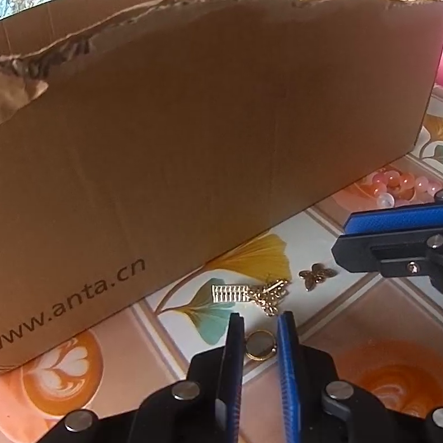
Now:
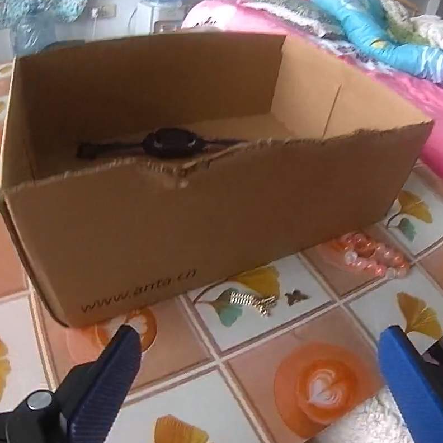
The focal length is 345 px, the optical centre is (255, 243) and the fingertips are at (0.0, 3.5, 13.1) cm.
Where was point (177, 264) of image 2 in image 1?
[108, 255]
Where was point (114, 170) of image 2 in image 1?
out of view
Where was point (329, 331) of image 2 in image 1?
[378, 321]
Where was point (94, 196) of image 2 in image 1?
out of view
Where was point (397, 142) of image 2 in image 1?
[414, 24]
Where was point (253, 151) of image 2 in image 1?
[172, 10]
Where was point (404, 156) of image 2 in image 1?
[425, 50]
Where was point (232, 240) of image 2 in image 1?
[187, 197]
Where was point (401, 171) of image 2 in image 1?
[426, 74]
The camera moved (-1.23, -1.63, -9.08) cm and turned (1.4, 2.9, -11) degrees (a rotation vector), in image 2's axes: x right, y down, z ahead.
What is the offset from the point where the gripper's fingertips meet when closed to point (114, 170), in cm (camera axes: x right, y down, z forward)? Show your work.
Same point in image 1: out of view, so can't triangulate
Depth by eye ≈ 12.9 cm
Right of the camera ≈ -5.7 cm
Down from the camera ≈ -3.0 cm
From the fingertips = (right, down, depth) - fingertips = (-5.7, -3.0, 12.9) - (0.0, 3.5, 13.1) = (-5.7, -6.5, -0.2) cm
Between the fingers? no
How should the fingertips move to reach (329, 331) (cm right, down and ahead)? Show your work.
Same point in image 1: (378, 321)
Lens distortion: large, but it mostly cancels out here
Corrected for the turn = (378, 321) rotated by (-1.4, -2.9, 11) degrees = (342, 349)
Parallax in y = 349 - 331 = 18 px
Pixels from centre = 349 - 243 = 106 px
Depth = (focal length * move down - pixels from centre * move ahead) / parallax = (345 * (-1.63) - 106 * (-9.08)) / 18 = (-562.35 - (-962.48)) / 18 = 400.13 / 18 = 22.2 cm
Right of the camera ≈ 4.9 cm
Down from the camera ≈ 5.9 cm
From the fingertips = (right, down, depth) - fingertips = (4.9, 5.9, 22.2) - (0.0, 3.5, 13.1) = (4.9, 2.4, 9.1) cm
Between the fingers? no
